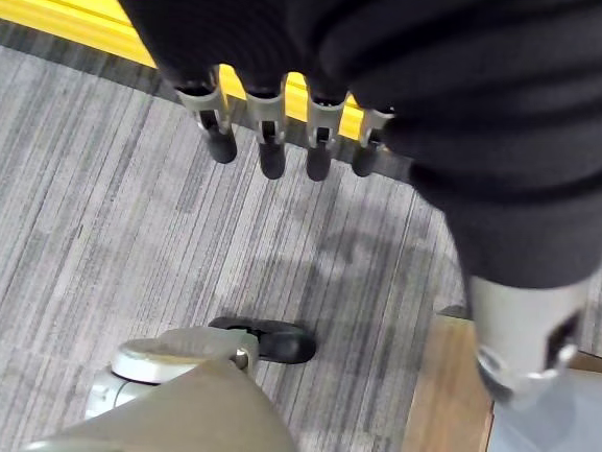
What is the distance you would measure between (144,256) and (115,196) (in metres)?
0.117

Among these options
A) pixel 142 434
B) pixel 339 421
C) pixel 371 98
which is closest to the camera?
pixel 371 98

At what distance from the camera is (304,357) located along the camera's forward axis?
0.536m

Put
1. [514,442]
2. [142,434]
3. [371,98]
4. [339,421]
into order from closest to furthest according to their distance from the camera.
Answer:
[371,98] < [142,434] < [514,442] < [339,421]

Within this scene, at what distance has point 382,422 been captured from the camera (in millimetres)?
539

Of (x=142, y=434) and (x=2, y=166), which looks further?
(x=2, y=166)

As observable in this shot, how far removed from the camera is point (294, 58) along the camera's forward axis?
8.6 cm

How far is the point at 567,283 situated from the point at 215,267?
0.554 metres

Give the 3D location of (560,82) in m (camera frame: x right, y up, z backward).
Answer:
(0.036, 0.020, -0.046)

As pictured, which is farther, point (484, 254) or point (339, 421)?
point (339, 421)

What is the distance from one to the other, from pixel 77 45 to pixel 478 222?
0.786m

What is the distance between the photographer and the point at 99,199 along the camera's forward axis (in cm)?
58.9

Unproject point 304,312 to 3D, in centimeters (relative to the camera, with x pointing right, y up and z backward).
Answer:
(0.6, -15.4, -56.7)

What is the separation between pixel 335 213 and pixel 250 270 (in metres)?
0.184

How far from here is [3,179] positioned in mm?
588

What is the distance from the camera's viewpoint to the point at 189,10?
7.9 centimetres

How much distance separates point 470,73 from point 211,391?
194 millimetres

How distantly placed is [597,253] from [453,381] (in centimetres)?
55.9

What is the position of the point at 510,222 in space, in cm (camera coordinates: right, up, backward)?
(3.9, 0.0, -6.0)

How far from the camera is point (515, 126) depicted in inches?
2.02

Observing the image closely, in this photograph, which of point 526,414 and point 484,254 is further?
point 526,414

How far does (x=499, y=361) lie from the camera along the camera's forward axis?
0.268ft

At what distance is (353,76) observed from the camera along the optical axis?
66 millimetres
